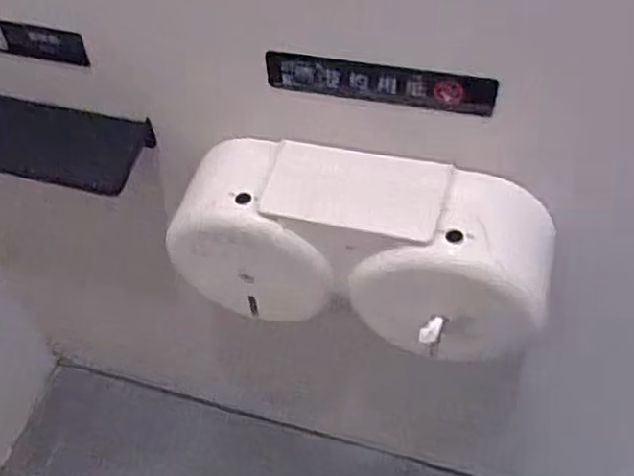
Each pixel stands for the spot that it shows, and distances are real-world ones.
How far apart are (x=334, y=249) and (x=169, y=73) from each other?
22.5 cm

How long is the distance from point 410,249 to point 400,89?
0.135m

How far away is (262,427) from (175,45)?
784mm

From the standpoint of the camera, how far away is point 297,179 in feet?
2.079

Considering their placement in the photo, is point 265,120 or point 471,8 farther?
point 265,120

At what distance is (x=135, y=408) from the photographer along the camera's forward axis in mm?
1200

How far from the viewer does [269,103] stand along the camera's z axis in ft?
2.082

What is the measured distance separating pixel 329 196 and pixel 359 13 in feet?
0.570

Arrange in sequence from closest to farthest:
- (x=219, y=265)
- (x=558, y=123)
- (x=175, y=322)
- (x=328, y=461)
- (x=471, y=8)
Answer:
(x=471, y=8) → (x=558, y=123) → (x=219, y=265) → (x=175, y=322) → (x=328, y=461)

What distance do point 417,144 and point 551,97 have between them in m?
0.128

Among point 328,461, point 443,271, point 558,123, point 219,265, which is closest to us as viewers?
point 558,123

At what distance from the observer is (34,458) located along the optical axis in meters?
1.131

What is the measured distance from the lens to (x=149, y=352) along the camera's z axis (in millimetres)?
997

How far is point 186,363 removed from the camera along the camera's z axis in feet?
3.319

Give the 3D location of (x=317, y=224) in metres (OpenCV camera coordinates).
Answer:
(0.000, -0.012, 0.602)

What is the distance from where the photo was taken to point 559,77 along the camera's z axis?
1.673ft

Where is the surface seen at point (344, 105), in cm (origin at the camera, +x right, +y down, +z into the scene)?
(2.4, -11.7, 60.7)

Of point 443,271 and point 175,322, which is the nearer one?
point 443,271

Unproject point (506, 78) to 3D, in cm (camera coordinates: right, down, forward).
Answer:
(14.2, -12.0, 52.5)

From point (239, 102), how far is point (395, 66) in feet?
0.523

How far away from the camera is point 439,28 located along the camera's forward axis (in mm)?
489

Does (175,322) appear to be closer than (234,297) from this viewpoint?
No

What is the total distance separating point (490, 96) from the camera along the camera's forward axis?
21.96 inches
